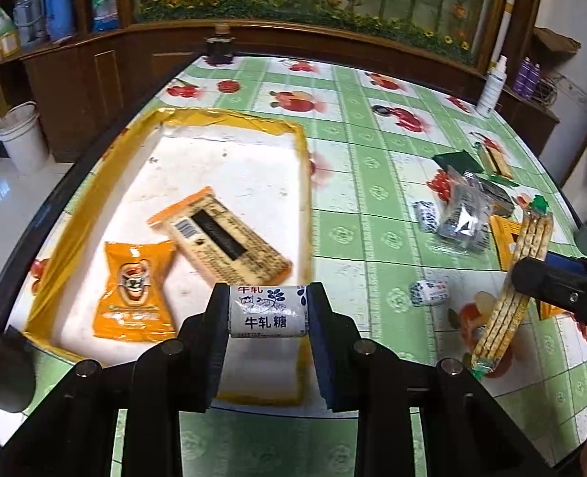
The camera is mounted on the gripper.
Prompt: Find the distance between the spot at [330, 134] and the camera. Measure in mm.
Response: 395 mm or so.

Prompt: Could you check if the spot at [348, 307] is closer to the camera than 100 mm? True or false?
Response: False

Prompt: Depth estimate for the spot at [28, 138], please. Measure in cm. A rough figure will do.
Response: It's 113 cm away.

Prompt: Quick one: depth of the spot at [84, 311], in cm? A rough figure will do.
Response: About 18 cm.

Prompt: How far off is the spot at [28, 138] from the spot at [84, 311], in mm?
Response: roughly 1786 mm

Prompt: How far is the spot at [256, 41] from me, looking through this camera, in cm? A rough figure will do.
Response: 108 cm from the camera.

